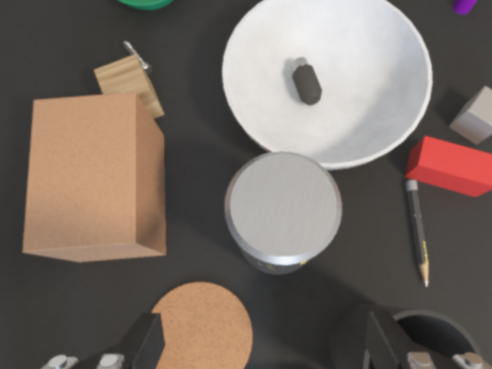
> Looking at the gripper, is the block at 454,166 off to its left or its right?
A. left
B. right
B
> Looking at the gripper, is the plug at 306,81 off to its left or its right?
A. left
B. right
B
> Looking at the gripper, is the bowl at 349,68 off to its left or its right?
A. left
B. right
B
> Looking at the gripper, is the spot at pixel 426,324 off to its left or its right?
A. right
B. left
A
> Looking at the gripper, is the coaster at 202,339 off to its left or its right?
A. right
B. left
B
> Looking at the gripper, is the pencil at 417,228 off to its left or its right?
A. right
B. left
A
